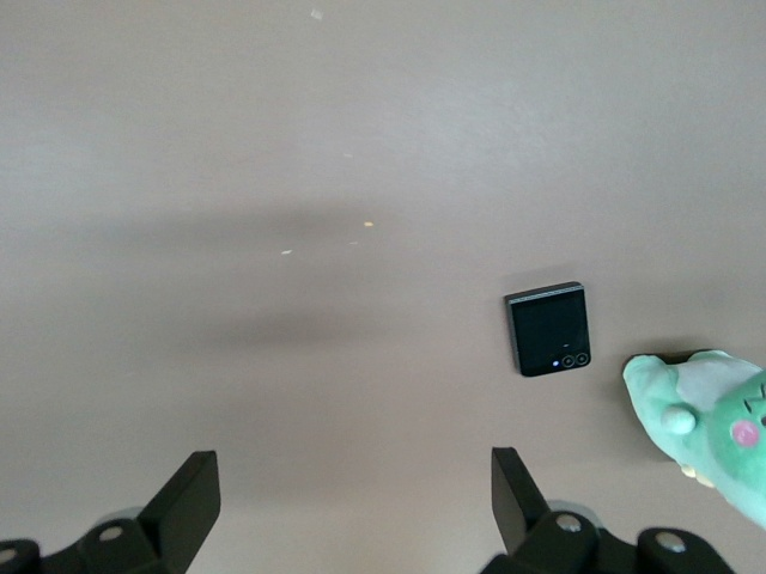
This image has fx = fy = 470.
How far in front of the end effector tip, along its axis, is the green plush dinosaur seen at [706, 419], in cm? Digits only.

18.6

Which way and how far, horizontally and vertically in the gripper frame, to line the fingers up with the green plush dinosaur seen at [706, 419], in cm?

right: 26.3, down: 6.4

